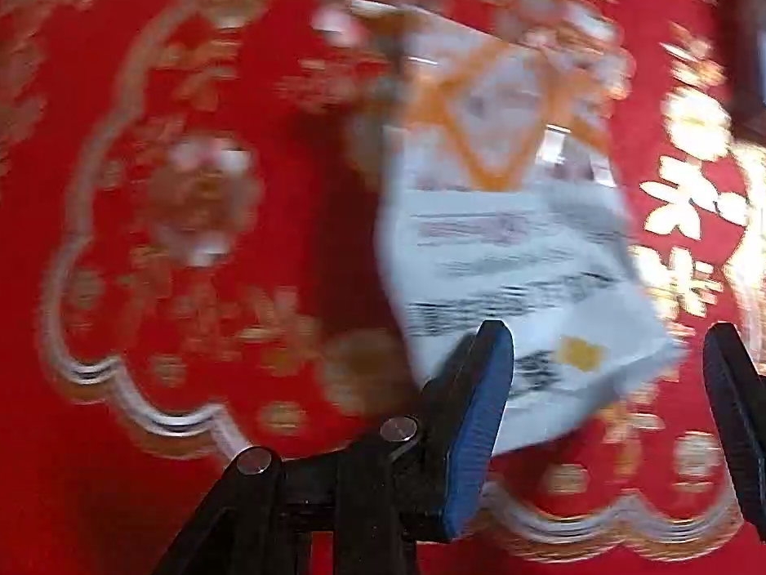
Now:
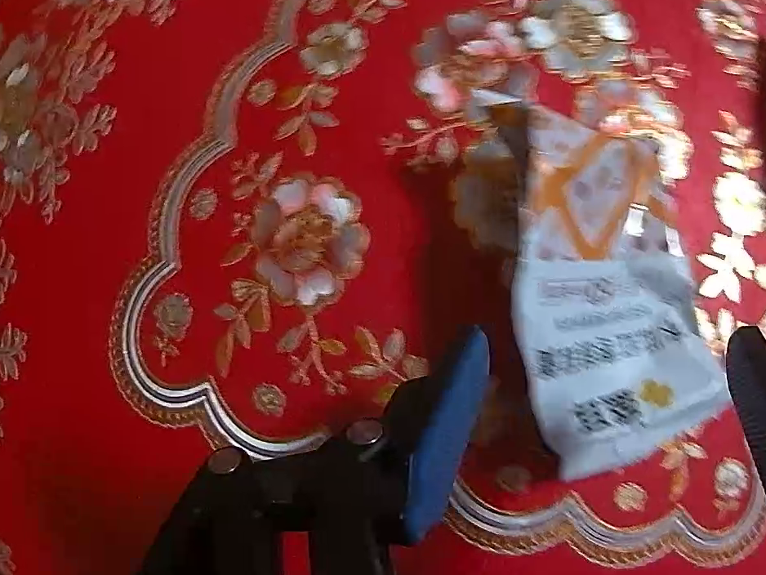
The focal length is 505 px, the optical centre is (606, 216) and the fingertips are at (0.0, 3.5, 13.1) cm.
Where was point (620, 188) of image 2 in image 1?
[531, 105]
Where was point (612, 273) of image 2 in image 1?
[523, 207]
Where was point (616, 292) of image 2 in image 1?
[529, 231]
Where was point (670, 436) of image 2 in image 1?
[610, 404]
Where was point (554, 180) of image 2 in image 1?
[436, 94]
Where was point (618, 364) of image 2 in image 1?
[531, 317]
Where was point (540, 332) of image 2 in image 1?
[420, 281]
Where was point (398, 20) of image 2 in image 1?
out of view
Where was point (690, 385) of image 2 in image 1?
[625, 344]
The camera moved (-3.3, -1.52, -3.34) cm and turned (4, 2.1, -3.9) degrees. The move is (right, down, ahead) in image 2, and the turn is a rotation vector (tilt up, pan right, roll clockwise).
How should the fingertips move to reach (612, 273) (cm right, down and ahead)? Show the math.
Same point in image 1: (523, 207)
Lens distortion: small
Without the rotation = (523, 207) rotated by (-4, -2.1, 3.9) degrees = (503, 236)
Parallax in x = 503 - 612 = -109 px
Pixels from centre = 503 - 606 = -103 px
Depth = (focal length * move right - pixels from centre * move ahead) / parallax = (505 * (-3.3) - (-103) * (-3.34)) / (-109) = (-1666.5 - 344.02) / (-109) = -2010.52 / (-109) = 18.4 cm
Right of the camera = (x - centre x) * depth / focal length = (612 - 606) * 18.4 / 505 = 0.2 cm
Down from the camera = (y - centre y) * depth / focal length = (273 - 216) * 18.4 / 505 = 2.1 cm
Offset = (right, down, depth) - fingertips = (0.2, 2.1, 18.4) - (0.0, 3.5, 13.1) = (0.2, -1.4, 5.3) cm
Would closing now pinch that exact spot? no
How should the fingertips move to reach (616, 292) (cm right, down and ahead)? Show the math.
Same point in image 1: (529, 231)
Lens distortion: small
Without the rotation = (529, 231) rotated by (-4, -2.1, 3.9) degrees = (508, 261)
Parallax in x = 508 - 616 = -108 px
Pixels from centre = 508 - 606 = -98 px
Depth = (focal length * move right - pixels from centre * move ahead) / parallax = (505 * (-3.3) - (-98) * (-3.34)) / (-108) = (-1666.5 - 327.32) / (-108) = -1993.82 / (-108) = 18.5 cm
Right of the camera = (x - centre x) * depth / focal length = (616 - 606) * 18.5 / 505 = 0.4 cm
Down from the camera = (y - centre y) * depth / focal length = (292 - 216) * 18.5 / 505 = 2.8 cm
Offset = (right, down, depth) - fingertips = (0.4, 2.8, 18.5) - (0.0, 3.5, 13.1) = (0.4, -0.7, 5.4) cm
Would closing now pinch that exact spot? no
